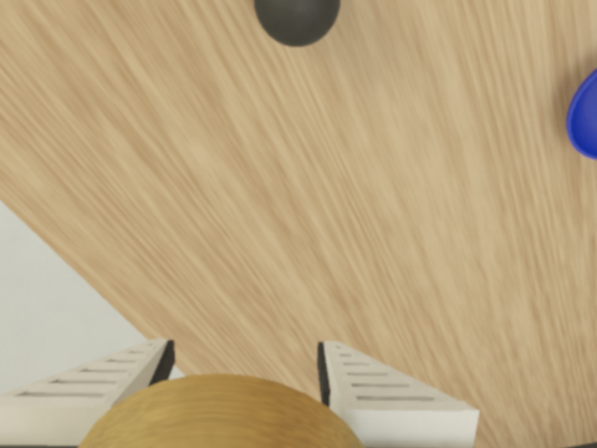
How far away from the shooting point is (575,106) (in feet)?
1.522

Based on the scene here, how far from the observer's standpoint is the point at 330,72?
1.506 ft

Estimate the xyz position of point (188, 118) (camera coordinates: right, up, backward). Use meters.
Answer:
(-0.107, 0.101, -0.488)

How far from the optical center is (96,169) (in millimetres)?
524

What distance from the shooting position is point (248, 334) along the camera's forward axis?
0.684m

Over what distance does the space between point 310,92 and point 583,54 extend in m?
0.239

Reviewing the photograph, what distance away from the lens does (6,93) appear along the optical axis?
1.558 feet

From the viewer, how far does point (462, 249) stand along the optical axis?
0.583 metres

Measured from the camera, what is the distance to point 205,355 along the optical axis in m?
0.715

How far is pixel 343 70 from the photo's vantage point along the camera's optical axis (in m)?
0.458

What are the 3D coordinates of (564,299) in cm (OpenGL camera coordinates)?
(33.7, -9.6, -63.1)

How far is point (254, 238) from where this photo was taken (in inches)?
22.75

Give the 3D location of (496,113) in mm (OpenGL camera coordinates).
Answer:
(187, 103, -481)

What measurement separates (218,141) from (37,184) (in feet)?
0.686
